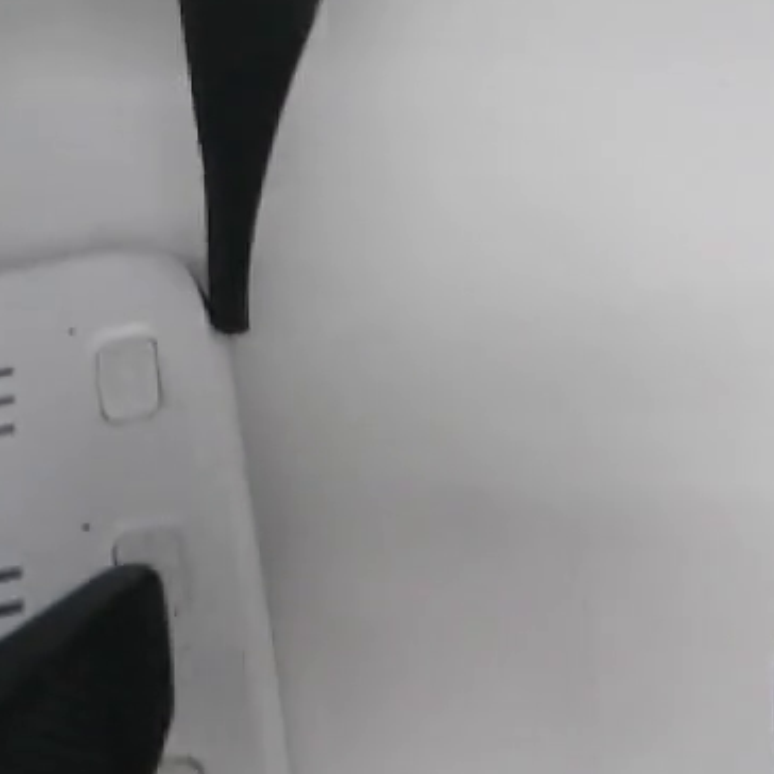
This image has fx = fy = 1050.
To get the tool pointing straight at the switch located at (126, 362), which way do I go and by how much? Left by 6.6 cm, then up by 0.8 cm
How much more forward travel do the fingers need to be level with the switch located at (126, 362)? 9.6 cm
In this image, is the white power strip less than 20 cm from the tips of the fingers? Yes
